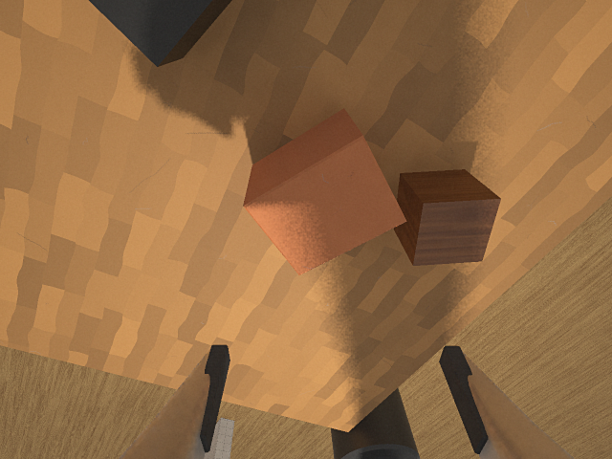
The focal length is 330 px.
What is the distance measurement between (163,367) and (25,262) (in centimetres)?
12.8

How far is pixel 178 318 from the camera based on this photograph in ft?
0.806

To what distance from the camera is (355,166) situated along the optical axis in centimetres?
13.6

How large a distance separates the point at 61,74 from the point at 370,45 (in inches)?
5.80

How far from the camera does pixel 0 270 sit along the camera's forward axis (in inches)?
8.43

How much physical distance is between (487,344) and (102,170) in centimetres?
188.6

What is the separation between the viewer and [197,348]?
264 mm

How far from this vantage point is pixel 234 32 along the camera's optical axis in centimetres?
15.2

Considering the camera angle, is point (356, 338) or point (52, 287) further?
point (356, 338)

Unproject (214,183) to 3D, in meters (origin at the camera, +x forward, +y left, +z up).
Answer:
(0.191, 0.052, 0.027)

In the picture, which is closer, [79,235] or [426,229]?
[426,229]

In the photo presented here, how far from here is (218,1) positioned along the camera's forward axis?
125mm

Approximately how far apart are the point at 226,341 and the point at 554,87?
267 mm

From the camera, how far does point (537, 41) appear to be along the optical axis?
0.529 feet

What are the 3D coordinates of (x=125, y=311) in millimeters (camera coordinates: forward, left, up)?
(239, 130, -59)

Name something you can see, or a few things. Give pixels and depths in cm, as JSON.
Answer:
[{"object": "block", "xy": [445, 216], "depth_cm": 16.6}]

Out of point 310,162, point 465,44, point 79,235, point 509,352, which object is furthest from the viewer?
point 509,352

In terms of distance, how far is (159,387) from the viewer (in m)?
1.690
